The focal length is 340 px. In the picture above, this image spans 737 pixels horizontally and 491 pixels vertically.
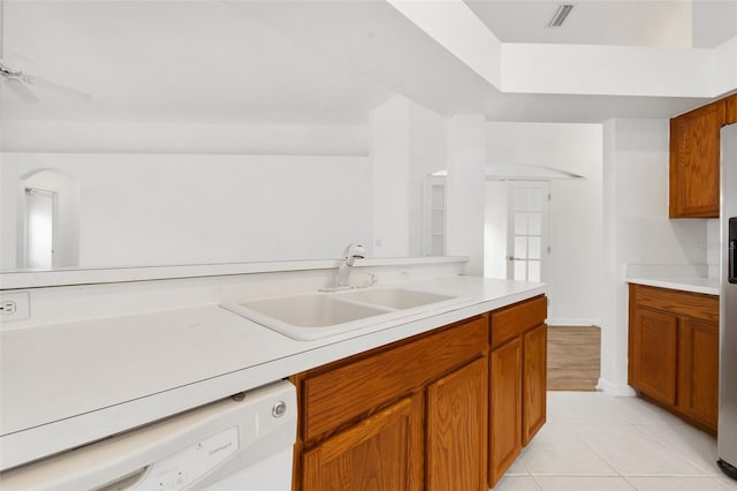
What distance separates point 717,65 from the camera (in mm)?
2102

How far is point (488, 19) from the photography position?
2.56 m

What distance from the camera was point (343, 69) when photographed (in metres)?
2.90

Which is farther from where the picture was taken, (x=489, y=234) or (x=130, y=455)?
(x=489, y=234)

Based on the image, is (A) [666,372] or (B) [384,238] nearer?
(A) [666,372]

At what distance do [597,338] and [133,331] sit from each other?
14.6 feet

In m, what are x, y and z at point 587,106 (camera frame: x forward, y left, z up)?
(2.35, -1.53, 0.97)

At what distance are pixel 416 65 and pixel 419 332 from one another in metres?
1.42

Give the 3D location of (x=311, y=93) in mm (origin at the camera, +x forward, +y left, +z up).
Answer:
(3312, 562, 1493)

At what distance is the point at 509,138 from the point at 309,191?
100 inches

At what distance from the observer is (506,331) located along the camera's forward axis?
1438 mm

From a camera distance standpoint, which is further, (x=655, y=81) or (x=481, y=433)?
(x=655, y=81)

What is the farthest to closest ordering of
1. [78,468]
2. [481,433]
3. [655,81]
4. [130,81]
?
1. [130,81]
2. [655,81]
3. [481,433]
4. [78,468]

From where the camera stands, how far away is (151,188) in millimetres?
2900

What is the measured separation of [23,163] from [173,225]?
136 centimetres

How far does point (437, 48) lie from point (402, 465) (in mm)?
1689

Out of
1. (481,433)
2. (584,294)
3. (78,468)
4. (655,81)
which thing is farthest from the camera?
(584,294)

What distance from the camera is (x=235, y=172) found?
11.6ft

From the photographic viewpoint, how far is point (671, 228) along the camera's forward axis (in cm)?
252

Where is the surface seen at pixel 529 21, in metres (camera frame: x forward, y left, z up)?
(2.58, -1.23, 1.72)

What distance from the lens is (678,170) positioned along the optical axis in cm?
243

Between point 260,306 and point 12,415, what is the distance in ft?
2.71

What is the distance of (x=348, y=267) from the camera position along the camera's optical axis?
1.52 metres
